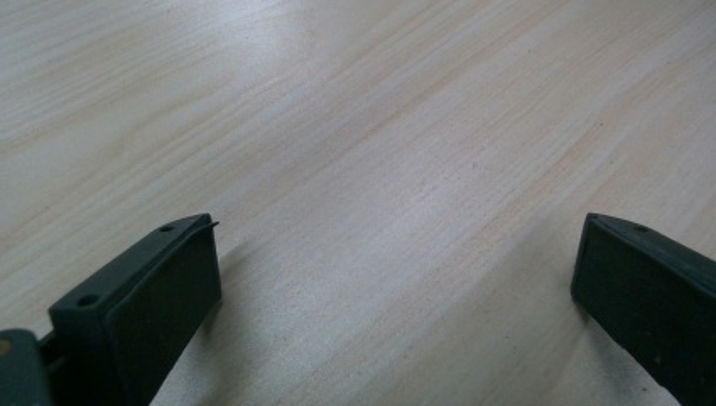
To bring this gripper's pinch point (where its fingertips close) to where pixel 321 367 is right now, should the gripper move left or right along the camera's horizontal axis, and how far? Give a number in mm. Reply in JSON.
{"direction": "left", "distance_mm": 19}

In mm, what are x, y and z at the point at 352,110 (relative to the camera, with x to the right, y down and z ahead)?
(-2, -32, 128)

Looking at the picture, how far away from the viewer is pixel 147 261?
0.214 feet

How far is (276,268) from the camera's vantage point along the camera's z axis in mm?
104

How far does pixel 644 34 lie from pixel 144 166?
19.2cm

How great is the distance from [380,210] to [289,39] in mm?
81

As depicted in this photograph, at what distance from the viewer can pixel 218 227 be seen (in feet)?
0.36

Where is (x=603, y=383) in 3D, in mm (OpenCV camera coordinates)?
(61, 44, 90)

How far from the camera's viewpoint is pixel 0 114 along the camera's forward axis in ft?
0.42

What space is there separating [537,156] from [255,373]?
10.6 cm

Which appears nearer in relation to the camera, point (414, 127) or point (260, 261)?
point (260, 261)

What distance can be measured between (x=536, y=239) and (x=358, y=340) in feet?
0.19

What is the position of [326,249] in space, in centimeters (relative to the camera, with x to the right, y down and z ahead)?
(-0.9, 1.3, 10.6)

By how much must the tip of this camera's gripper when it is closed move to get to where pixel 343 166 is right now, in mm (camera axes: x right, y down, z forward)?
(-14, -19, 5)

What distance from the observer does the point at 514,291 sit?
100 millimetres

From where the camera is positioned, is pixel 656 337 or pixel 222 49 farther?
pixel 222 49

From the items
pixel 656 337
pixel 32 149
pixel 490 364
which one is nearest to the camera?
pixel 656 337

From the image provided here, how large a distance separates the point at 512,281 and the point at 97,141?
0.14 metres

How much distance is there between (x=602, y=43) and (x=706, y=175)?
6.1 cm

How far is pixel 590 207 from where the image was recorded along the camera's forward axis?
112 mm

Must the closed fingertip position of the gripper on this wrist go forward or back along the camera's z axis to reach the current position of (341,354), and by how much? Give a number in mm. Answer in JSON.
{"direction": "back", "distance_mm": 20}

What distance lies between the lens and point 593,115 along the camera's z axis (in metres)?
0.13

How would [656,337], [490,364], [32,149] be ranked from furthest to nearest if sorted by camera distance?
[32,149] → [490,364] → [656,337]

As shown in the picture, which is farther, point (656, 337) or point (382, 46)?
point (382, 46)

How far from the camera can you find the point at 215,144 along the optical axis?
12.2cm

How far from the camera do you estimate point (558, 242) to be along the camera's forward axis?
0.350 feet

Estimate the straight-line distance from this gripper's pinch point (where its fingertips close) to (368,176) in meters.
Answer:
0.02
